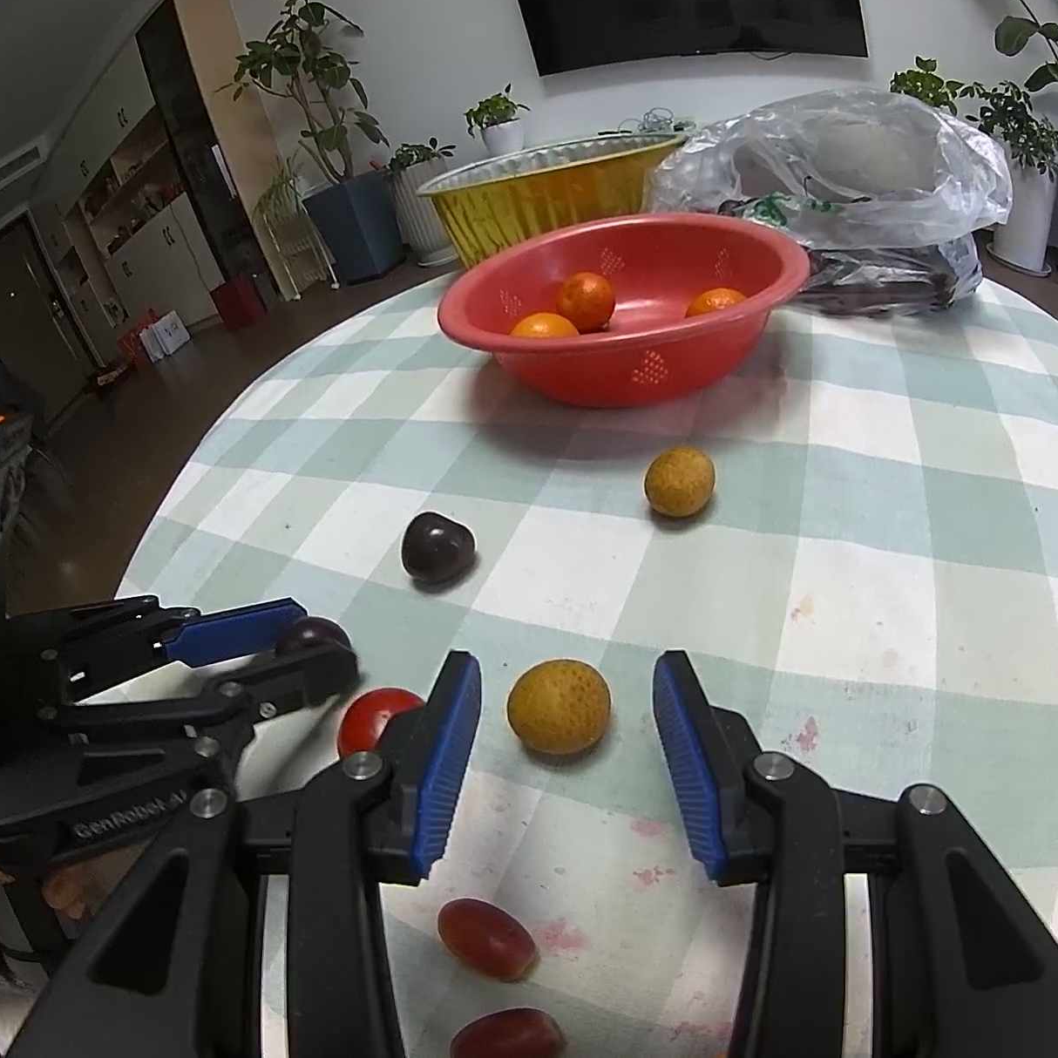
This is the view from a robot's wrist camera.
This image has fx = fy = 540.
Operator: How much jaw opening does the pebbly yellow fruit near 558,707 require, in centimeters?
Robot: 2.9
